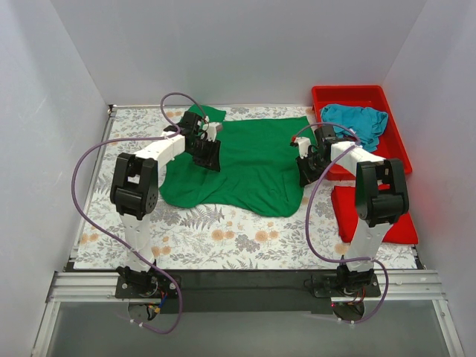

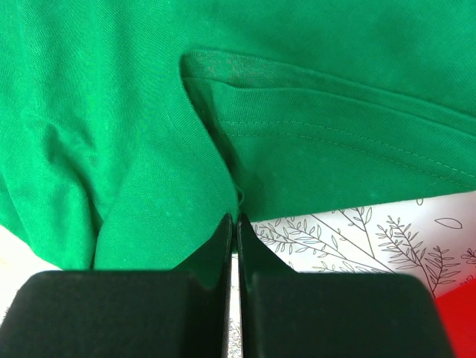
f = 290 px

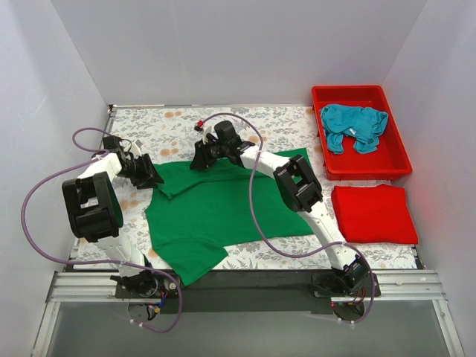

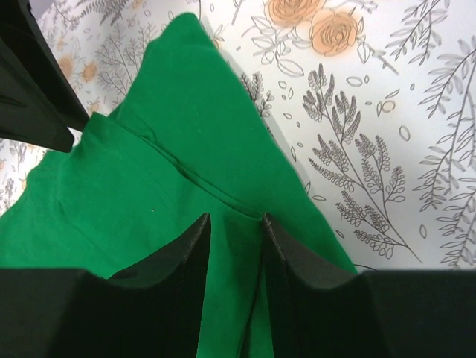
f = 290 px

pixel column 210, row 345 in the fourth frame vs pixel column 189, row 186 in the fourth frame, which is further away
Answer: pixel column 189, row 186 in the fourth frame
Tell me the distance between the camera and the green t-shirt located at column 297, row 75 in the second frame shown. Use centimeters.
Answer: 11.7
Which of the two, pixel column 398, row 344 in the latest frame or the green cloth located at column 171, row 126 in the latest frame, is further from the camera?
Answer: green cloth located at column 171, row 126 in the latest frame
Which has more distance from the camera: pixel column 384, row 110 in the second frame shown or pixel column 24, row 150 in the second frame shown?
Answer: pixel column 24, row 150 in the second frame shown
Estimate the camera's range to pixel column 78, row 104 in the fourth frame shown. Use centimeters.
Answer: 21.2
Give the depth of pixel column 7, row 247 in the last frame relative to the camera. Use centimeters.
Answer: 29.2
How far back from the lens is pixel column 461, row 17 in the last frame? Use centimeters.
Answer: 13.9
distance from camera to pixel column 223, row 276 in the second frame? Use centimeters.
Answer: 7.5
